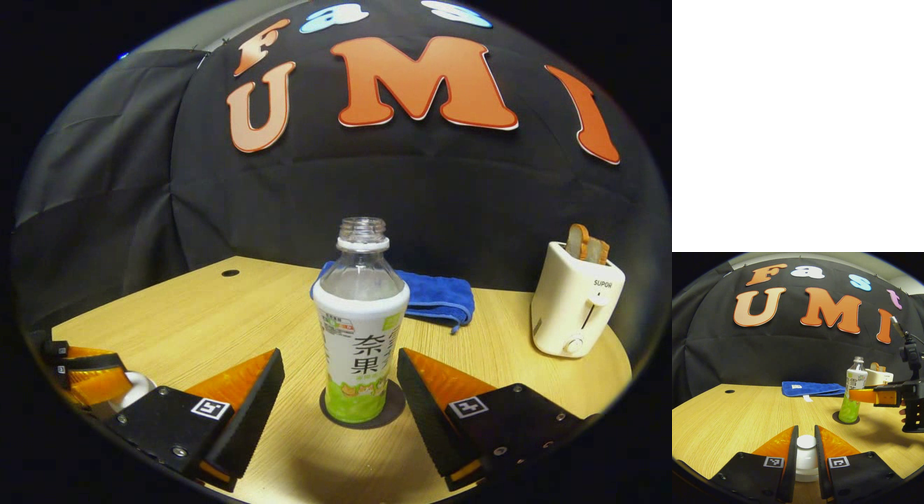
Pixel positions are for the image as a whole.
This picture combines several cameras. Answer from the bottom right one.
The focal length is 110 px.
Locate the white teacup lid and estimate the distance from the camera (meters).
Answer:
(806,443), 0.102 meters

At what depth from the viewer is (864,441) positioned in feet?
0.647

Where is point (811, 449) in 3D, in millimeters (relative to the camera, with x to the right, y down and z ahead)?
(13, 84, 93)

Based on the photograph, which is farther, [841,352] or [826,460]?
[841,352]

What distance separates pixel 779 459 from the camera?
65 mm

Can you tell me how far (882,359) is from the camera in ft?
2.001

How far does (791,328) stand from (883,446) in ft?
2.300

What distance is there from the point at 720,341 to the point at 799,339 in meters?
0.495

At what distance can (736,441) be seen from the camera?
0.184 metres

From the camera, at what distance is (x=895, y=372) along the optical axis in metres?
0.644

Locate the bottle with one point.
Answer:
(849, 411)

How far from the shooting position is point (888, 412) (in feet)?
1.089

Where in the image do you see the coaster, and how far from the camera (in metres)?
[836,419], 0.323 metres

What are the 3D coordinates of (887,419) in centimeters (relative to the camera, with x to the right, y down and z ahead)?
(31.7, 16.9, 28.0)

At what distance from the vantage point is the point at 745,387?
24.86 inches

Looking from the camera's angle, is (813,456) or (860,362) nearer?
(813,456)

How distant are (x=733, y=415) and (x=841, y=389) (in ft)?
1.644

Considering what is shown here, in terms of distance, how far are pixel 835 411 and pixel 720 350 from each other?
0.728 m

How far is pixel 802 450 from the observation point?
0.302ft

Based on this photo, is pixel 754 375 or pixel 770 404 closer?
pixel 770 404
